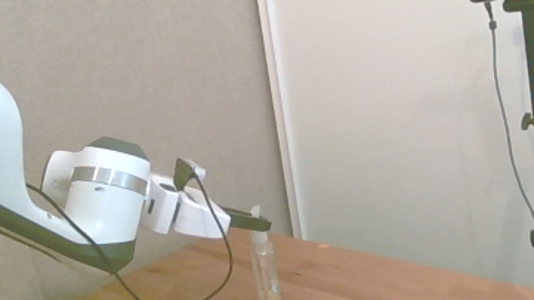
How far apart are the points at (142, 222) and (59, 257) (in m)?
0.160
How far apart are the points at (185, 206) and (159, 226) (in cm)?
4.7
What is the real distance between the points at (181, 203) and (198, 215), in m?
0.031
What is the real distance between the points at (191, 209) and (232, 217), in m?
0.114
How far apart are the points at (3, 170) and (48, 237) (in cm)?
10.4
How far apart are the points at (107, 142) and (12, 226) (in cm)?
17.9
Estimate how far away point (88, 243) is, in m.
0.716
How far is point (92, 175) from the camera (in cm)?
74.8
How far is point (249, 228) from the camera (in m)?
0.958
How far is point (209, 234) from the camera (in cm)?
84.6
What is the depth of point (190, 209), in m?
0.835
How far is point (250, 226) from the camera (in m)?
0.959
